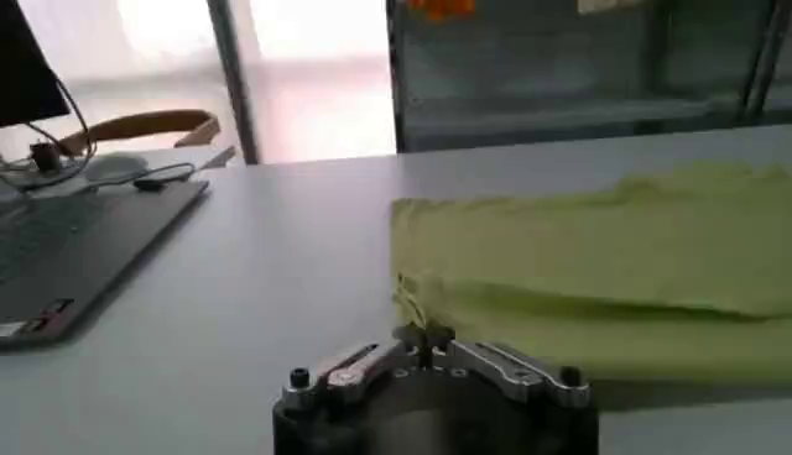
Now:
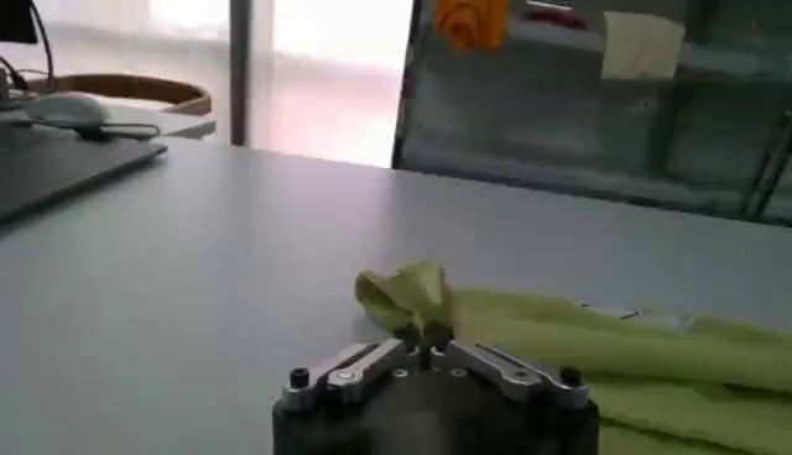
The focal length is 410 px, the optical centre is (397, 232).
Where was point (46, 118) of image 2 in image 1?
[101, 178]
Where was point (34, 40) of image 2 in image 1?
[67, 110]
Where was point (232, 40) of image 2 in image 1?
[222, 59]
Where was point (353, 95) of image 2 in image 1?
[346, 85]
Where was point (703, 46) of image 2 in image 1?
out of view
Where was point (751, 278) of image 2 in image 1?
[721, 184]
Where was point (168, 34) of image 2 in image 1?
[164, 68]
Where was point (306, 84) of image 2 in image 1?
[300, 85]
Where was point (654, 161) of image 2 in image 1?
[650, 79]
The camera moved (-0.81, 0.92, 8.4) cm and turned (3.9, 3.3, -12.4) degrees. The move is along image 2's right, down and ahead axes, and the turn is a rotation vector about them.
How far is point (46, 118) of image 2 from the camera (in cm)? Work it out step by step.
In image 1: (101, 178)
Lens distortion: small
Without the rotation = (101, 178) rotated by (-3.9, -3.3, 12.4) degrees = (84, 138)
Parallax in x = 84 - 46 = 38 px
Pixels from centre = 84 - 397 = -313 px
Depth = (focal length × move right - pixels from centre × move ahead) / parallax = (410 × (-0.81) - (-313) × 8.4) / 38 = (-332.1 - (-2629.2)) / 38 = 2297.1 / 38 = 60.4 cm
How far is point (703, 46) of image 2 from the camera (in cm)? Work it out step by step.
In image 1: out of view, so can't triangulate
Estimated depth ≈ 130.4 cm
